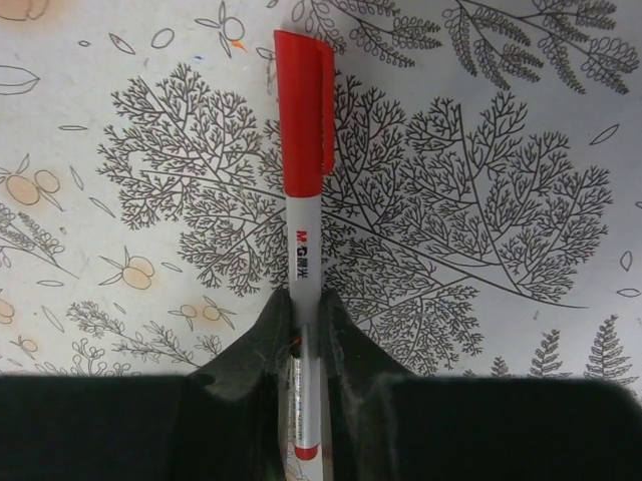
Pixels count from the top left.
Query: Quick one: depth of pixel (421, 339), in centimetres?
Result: Approx. 16.0 centimetres.
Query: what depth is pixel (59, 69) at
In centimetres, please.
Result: Approx. 12.4 centimetres.
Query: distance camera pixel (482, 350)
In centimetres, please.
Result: Approx. 15.9 centimetres.
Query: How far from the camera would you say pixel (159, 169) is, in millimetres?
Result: Approx. 137 millimetres.
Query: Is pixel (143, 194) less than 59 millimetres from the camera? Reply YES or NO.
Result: NO.
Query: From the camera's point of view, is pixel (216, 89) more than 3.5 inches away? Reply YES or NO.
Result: YES.
